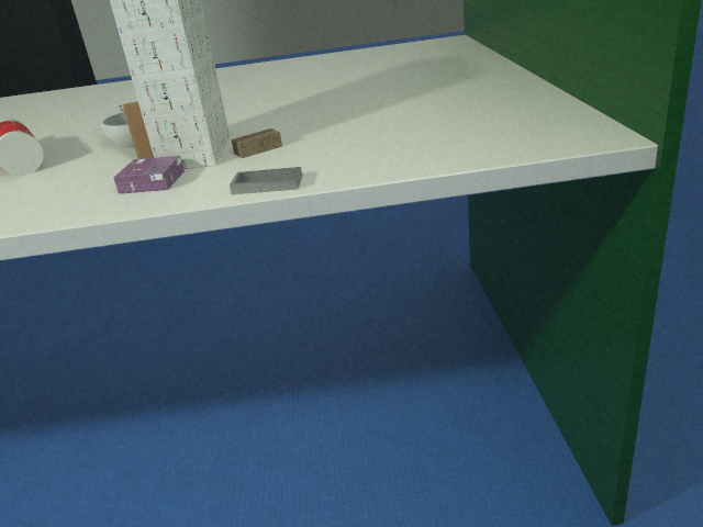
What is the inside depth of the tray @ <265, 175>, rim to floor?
0.3in
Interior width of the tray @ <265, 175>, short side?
1.3in
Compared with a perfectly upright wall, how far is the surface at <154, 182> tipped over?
0°
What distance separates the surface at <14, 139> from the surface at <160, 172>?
10.7in
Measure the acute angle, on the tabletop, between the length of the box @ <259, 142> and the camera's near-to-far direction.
61°
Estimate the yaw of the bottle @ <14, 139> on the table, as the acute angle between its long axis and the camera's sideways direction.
57°
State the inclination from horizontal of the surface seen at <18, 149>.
90°
